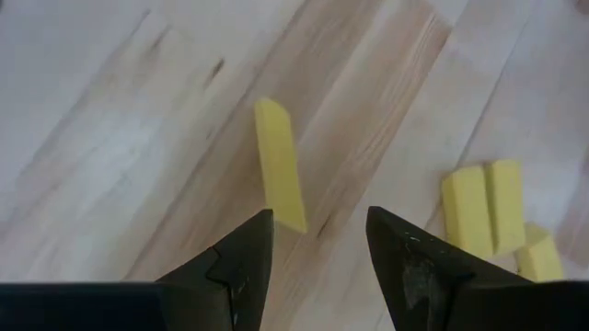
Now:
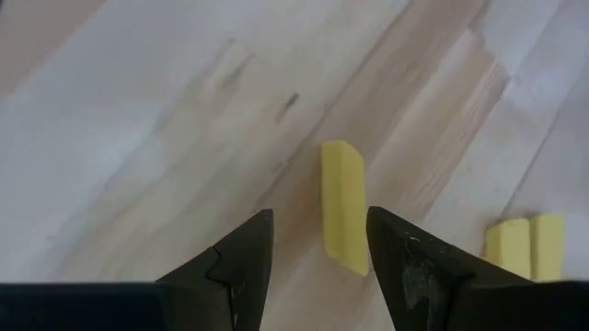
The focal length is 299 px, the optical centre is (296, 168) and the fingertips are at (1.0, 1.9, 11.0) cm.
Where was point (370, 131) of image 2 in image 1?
[305, 90]
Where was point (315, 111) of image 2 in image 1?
[245, 74]
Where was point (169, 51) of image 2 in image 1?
[85, 29]
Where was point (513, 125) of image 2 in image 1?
[460, 76]
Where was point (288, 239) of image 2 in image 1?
[229, 202]
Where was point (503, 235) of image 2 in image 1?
[457, 183]
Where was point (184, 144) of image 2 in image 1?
[109, 119]
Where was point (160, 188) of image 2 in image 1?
[88, 164]
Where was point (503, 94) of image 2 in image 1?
[446, 45]
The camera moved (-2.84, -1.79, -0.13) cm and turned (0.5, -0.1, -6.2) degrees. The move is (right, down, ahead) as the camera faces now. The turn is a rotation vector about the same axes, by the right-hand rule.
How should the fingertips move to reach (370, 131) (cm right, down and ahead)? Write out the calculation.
Same point in image 1: (305, 90)
Lens distortion: small
With the camera's turn undone = (305, 90) rotated by (-0.5, 0.1, 6.2) degrees = (314, 94)
Parallax in x = 314 - 370 = -56 px
Pixels from centre = 314 - 296 = 18 px
Depth = (focal length * move right - pixels from centre * move ahead) / parallax = (299 * (-2.84) - 18 * (-0.13)) / (-56) = (-849.16 - (-2.34)) / (-56) = -846.82 / (-56) = 15.1 cm
Right of the camera = (x - centre x) * depth / focal length = (370 - 296) * 15.1 / 299 = 3.7 cm
Down from the camera = (y - centre y) * depth / focal length = (131 - 168) * 15.1 / 299 = -1.9 cm
Offset = (right, down, depth) - fingertips = (3.7, -1.9, 15.1) - (1.0, 1.9, 11.0) = (2.7, -3.8, 4.1) cm
Would closing now pinch that exact spot? no
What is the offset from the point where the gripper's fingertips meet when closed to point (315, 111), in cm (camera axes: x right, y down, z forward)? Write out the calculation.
Same point in image 1: (245, 74)
Lens distortion: small
With the camera's turn undone = (245, 74) rotated by (-0.5, 0.1, 6.2) degrees = (256, 72)
Parallax in x = 256 - 315 = -59 px
Pixels from centre = 256 - 296 = -40 px
Depth = (focal length * move right - pixels from centre * move ahead) / parallax = (299 * (-2.84) - (-40) * (-0.13)) / (-59) = (-849.16 - 5.2) / (-59) = -854.36 / (-59) = 14.5 cm
Right of the camera = (x - centre x) * depth / focal length = (315 - 296) * 14.5 / 299 = 0.9 cm
Down from the camera = (y - centre y) * depth / focal length = (111 - 168) * 14.5 / 299 = -2.8 cm
Offset = (right, down, depth) - fingertips = (0.9, -2.8, 14.5) - (1.0, 1.9, 11.0) = (-0.1, -4.7, 3.5) cm
Would closing now pinch that exact spot? no
